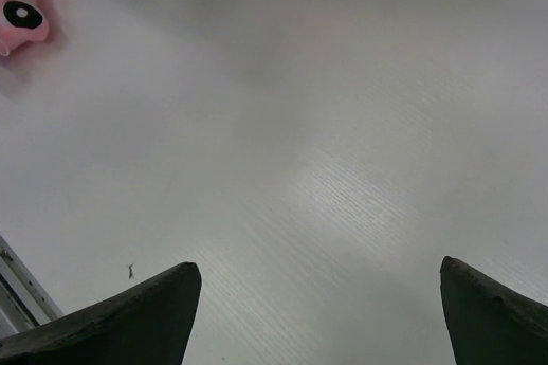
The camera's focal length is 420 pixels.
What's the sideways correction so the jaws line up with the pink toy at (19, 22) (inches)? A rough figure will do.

left by 12in

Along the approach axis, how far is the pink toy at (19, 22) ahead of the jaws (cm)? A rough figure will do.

about 33cm

